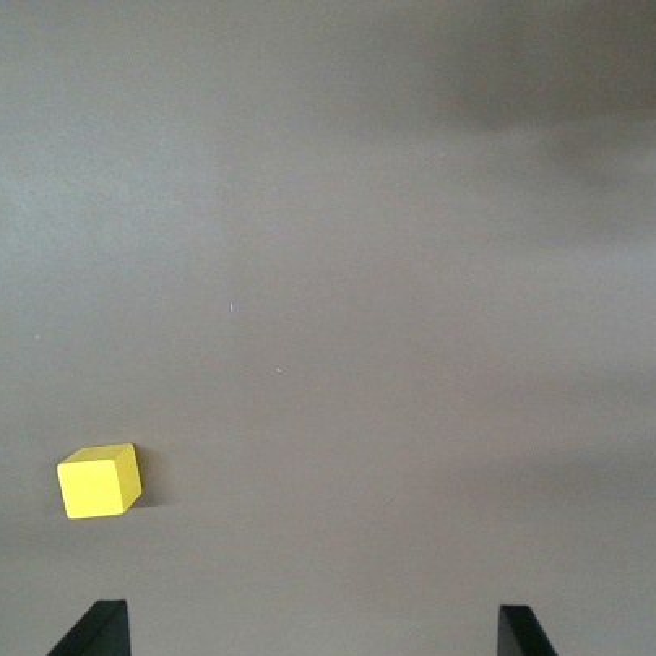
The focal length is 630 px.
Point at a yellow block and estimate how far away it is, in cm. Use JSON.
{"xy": [99, 478], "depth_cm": 51.7}
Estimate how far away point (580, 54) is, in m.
0.50
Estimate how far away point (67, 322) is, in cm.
54.4
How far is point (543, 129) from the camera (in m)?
0.51
